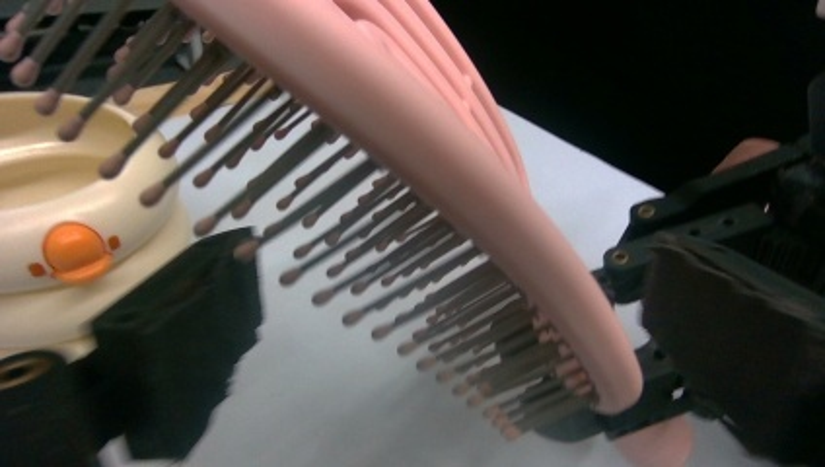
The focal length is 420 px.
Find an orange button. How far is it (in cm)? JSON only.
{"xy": [74, 250], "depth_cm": 14.1}
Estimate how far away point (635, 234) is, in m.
0.14
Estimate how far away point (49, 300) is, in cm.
15.2
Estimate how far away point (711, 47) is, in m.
0.69
